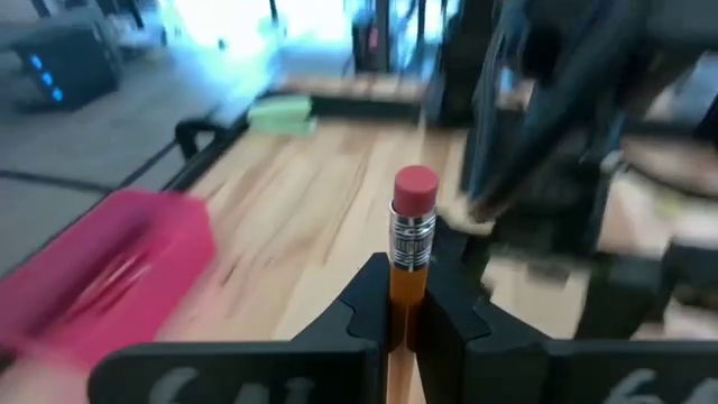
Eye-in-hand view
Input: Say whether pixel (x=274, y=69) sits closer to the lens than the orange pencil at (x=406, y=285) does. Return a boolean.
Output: False
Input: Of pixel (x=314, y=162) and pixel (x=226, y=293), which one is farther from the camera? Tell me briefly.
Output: Measured from the camera, the farther of pixel (x=226, y=293) and pixel (x=314, y=162) is pixel (x=314, y=162).
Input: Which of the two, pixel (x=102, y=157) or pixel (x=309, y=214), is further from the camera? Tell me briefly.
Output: Of pixel (x=102, y=157) and pixel (x=309, y=214), the one with the larger depth is pixel (x=102, y=157).
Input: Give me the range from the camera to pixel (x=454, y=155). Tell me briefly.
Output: Relative to the camera, pixel (x=454, y=155) sits at a depth of 550 mm.
